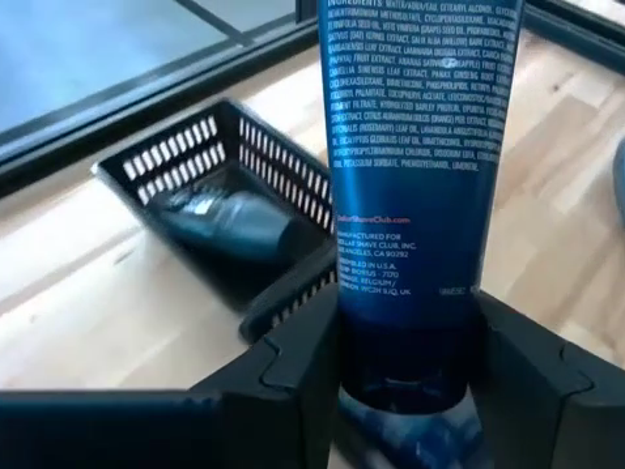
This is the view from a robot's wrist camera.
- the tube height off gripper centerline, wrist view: 6 centimeters up
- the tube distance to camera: 7 centimeters
